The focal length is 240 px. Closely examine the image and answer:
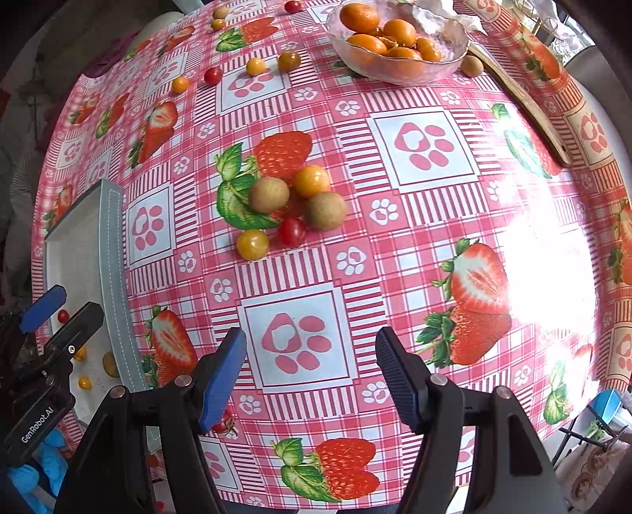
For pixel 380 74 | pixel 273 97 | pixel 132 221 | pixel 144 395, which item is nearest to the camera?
pixel 144 395

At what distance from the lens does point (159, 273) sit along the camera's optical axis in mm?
189

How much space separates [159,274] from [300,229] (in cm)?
13.7

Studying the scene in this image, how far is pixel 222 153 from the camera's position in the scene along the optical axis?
0.599 ft

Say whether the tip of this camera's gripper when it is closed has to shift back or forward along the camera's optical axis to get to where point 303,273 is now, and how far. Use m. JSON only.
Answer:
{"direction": "forward", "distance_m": 0.036}

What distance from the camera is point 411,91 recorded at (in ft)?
0.51

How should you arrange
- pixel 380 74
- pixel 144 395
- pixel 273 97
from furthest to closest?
pixel 273 97
pixel 380 74
pixel 144 395

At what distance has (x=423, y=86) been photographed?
0.15 metres

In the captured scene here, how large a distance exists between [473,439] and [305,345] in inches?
6.69

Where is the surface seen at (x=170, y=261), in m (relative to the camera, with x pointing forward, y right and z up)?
(0.187, -0.122, 0.008)

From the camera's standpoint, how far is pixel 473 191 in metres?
0.14

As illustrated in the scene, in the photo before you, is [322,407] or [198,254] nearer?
[322,407]

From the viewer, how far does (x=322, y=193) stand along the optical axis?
143 millimetres

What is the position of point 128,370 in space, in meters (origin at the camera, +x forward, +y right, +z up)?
(0.167, -0.171, -0.095)

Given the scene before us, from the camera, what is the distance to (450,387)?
0.212 feet

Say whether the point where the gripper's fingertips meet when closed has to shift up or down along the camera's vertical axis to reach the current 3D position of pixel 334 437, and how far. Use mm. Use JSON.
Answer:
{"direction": "down", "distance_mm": 92}

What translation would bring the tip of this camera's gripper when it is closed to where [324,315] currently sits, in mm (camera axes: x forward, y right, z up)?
(32, 9, 6)

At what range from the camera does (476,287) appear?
141 millimetres

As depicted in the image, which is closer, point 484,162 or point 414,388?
point 414,388

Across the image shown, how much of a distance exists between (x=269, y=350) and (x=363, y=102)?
20.8 centimetres

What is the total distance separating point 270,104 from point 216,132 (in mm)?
56

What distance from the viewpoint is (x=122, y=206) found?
0.20 meters

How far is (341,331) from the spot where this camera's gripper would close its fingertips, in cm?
3.6

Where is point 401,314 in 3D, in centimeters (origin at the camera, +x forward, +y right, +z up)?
(15.1, 6.1, -3.0)

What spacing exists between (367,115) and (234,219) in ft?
0.44

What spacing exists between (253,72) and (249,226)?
163 mm

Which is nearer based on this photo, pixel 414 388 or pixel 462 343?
pixel 414 388
